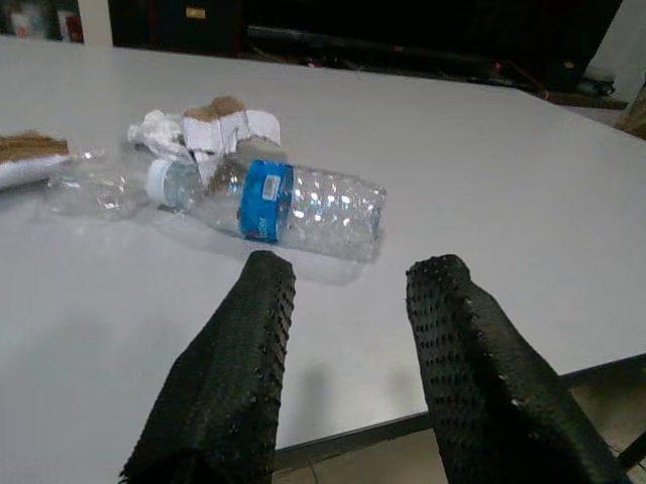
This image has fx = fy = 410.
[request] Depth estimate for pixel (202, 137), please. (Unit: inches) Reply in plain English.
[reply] Around 12.6in.
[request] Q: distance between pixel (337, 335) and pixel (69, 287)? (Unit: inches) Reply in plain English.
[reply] My estimate is 5.5in.
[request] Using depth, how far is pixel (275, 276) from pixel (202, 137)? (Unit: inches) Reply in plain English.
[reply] I'd say 10.3in.
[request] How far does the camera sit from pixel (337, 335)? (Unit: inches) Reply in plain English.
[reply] It's about 8.3in away.
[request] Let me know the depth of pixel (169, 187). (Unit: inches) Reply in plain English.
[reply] Maybe 10.4in.
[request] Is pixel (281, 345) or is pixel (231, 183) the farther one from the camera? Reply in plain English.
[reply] Pixel (231, 183) is further away.
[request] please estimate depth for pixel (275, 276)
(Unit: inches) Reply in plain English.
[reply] 3.4in.
